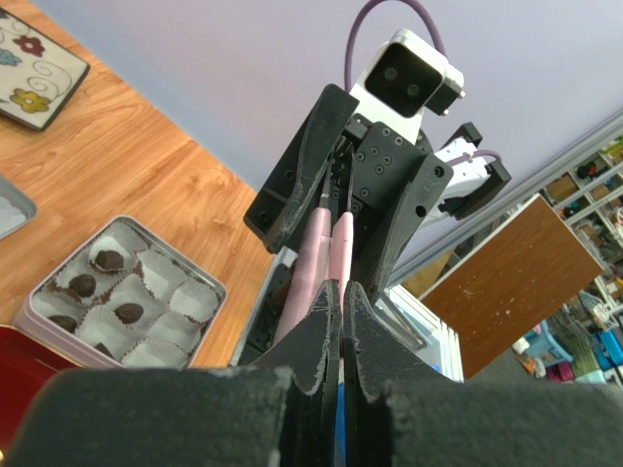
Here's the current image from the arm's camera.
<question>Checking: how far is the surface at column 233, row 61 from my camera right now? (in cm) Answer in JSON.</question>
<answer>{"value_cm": 79.9}</answer>
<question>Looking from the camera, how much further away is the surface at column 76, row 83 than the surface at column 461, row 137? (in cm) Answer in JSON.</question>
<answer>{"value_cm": 18.7}</answer>
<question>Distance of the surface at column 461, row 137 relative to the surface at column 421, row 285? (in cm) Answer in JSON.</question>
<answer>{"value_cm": 232.1}</answer>
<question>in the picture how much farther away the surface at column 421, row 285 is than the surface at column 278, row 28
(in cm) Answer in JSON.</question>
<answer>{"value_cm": 197.3}</answer>
